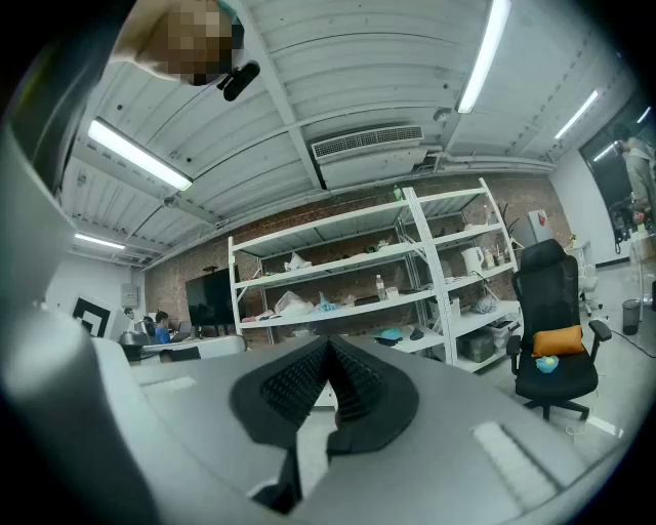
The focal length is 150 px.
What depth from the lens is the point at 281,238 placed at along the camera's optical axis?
1.594 metres

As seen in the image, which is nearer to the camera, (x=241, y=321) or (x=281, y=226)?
(x=241, y=321)

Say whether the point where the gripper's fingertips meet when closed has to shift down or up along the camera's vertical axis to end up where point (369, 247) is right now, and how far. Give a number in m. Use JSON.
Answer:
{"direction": "up", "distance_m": 0.155}

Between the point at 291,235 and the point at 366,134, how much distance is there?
131.6 cm

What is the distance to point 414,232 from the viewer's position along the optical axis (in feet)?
5.935

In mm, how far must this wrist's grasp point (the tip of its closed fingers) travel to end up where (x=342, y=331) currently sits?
1886

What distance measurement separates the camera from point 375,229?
1.874 meters

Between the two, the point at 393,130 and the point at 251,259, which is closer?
the point at 393,130

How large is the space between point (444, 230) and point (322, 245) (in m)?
1.400

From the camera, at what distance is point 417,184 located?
1.932m

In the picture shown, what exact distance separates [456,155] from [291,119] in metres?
2.190

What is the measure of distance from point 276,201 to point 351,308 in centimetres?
184.2

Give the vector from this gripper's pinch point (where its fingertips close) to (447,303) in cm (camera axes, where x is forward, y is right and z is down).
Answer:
(95.7, 97.5, 31.1)

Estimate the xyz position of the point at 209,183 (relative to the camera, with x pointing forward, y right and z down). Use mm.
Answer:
(1690, -1643, -1039)

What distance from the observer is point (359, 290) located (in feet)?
6.031

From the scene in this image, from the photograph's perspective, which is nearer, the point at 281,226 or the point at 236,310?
the point at 236,310

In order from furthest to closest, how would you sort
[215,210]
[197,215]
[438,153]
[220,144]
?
[215,210], [197,215], [438,153], [220,144]

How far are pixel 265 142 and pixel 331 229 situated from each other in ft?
4.058

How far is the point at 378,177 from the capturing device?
6.203 feet

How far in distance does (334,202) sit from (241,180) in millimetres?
1361

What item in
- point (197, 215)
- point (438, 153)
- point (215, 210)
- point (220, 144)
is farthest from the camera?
point (215, 210)

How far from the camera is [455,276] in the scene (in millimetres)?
1635

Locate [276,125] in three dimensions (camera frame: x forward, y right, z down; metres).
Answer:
(1.237, -0.537, -1.348)

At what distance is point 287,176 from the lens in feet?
6.626

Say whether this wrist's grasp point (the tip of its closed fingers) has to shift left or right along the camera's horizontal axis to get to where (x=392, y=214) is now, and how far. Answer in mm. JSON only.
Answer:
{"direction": "right", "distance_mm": 671}

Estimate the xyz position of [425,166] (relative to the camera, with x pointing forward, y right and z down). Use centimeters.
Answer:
(179.3, 136.7, -130.3)

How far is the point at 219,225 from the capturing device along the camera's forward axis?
2.354 meters
